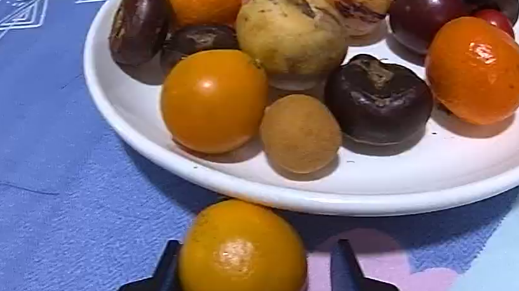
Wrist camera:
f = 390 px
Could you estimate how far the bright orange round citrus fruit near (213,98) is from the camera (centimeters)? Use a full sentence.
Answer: The range from the camera to the bright orange round citrus fruit near (213,98) is 12.7 cm.
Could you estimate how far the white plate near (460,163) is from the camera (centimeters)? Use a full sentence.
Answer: The range from the camera to the white plate near (460,163) is 13.6 cm.
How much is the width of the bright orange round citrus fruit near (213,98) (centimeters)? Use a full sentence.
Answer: Side to side, the width of the bright orange round citrus fruit near (213,98) is about 3.7 cm.
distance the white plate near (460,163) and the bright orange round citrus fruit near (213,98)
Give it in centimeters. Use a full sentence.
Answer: The real-world distance between the white plate near (460,163) and the bright orange round citrus fruit near (213,98) is approximately 9.5 cm.
